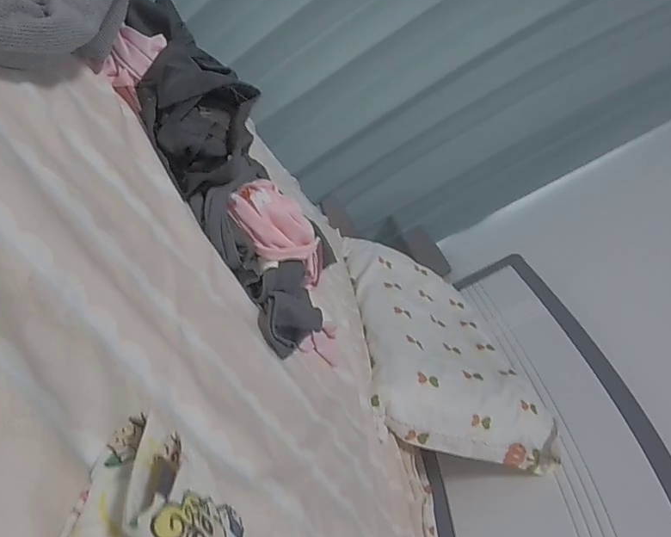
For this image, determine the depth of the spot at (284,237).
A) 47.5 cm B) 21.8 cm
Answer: A
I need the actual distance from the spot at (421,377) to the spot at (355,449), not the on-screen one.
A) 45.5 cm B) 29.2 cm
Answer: B
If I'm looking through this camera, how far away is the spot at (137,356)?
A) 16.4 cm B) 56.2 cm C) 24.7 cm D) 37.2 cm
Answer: C
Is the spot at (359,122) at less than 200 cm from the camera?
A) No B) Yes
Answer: B
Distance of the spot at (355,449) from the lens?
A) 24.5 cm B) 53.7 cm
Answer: B
